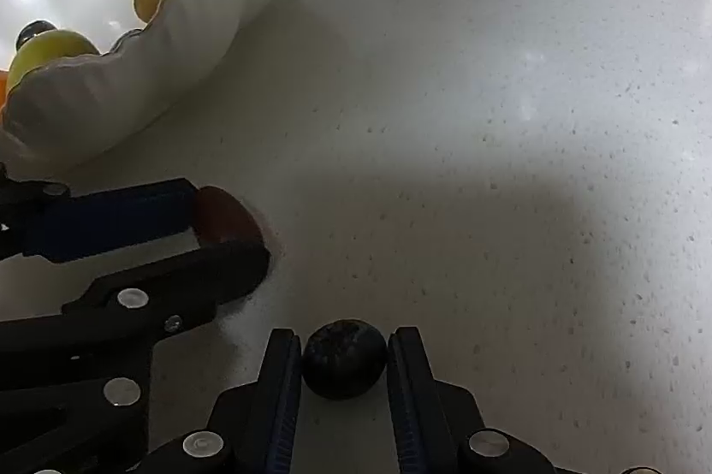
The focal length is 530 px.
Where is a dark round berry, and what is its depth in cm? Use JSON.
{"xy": [347, 352], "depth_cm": 12.0}
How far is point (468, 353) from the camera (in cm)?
12.9
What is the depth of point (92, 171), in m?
0.212
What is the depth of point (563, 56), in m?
0.190
